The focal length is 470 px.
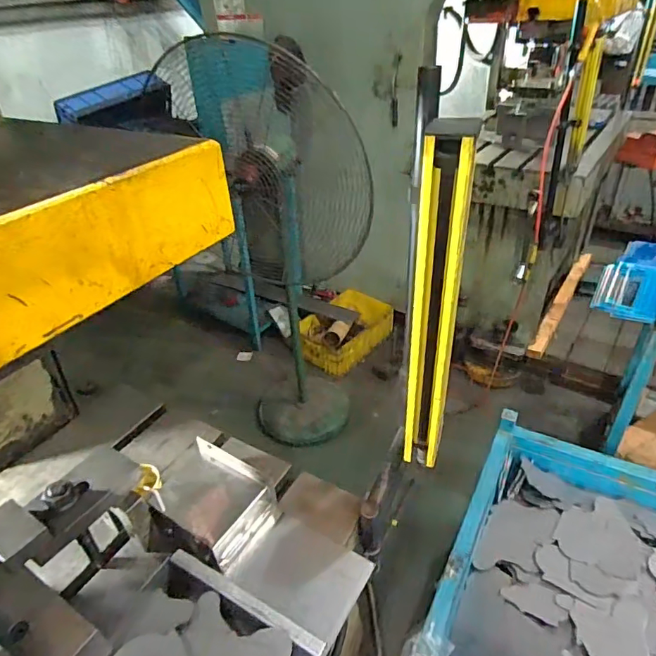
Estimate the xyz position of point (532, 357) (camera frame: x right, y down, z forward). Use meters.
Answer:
(0.976, 0.139, 2.265)

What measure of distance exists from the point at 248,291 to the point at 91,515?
191.6 centimetres

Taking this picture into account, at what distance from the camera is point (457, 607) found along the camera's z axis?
1069mm

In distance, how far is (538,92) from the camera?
2051 mm

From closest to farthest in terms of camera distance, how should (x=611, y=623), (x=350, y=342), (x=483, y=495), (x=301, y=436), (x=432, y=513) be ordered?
(x=611, y=623)
(x=483, y=495)
(x=432, y=513)
(x=301, y=436)
(x=350, y=342)

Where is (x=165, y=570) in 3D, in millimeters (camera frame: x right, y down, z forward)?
(-215, 321, 627)

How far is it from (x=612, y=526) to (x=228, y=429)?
1658 millimetres

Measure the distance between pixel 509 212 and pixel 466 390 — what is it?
2.832 ft

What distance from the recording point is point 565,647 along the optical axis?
0.964 m

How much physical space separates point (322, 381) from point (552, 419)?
43.77 inches

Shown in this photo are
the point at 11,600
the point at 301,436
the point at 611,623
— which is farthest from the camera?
the point at 301,436

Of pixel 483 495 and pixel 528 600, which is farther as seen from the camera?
pixel 483 495

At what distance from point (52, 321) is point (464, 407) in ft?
7.275

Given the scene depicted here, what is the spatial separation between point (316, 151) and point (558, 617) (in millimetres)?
2208

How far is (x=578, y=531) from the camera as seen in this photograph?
115.1cm

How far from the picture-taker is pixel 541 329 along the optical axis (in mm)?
2342

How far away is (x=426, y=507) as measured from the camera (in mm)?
1773

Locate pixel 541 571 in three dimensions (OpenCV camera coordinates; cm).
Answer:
(48.9, 55.7, 108.6)

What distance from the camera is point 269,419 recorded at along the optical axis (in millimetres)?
2232

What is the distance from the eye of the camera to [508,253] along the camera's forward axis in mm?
2147

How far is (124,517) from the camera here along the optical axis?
2.248 ft

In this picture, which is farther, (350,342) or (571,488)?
(350,342)

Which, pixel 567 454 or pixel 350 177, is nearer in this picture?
pixel 567 454
